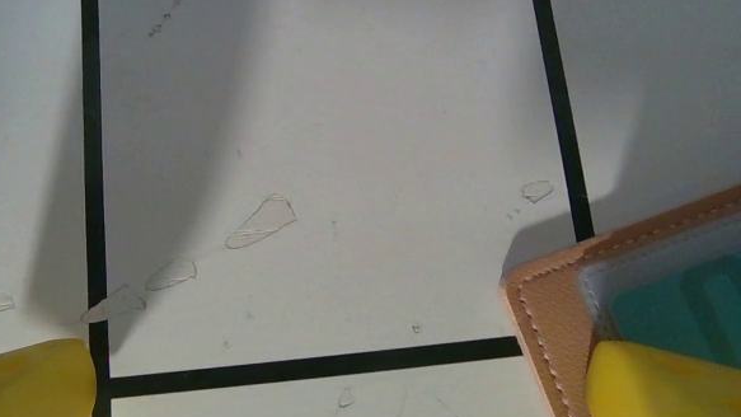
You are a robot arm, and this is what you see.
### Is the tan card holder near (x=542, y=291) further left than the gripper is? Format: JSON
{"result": false}

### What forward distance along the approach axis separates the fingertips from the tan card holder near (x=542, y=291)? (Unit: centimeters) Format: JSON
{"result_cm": 1.0}

